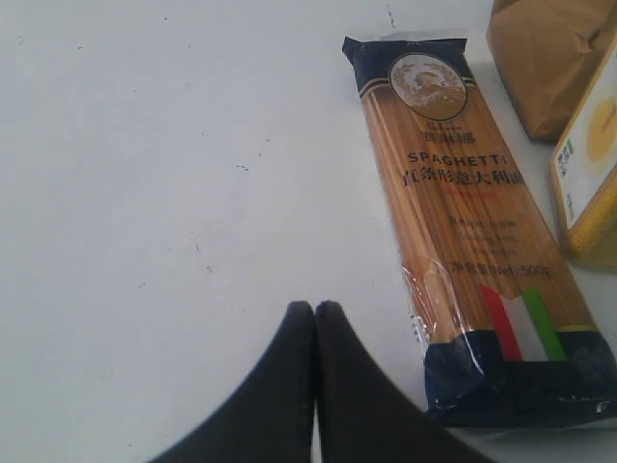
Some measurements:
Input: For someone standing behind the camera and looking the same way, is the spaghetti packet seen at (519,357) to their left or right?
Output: right
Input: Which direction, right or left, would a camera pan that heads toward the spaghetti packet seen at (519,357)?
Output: right
